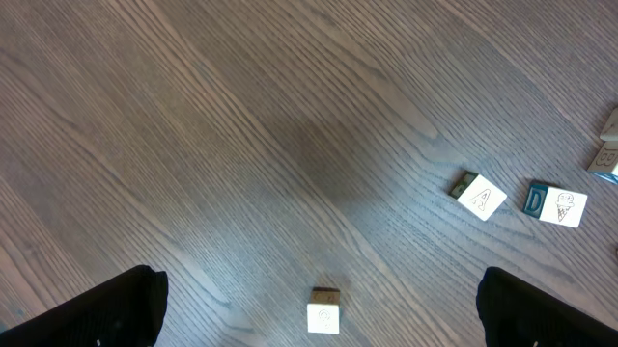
How far would my fingertips travel in a straight line to get to the small pale cube at pixel (603, 167) (inches)? Format: JSON
Answer:
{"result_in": 12.1}
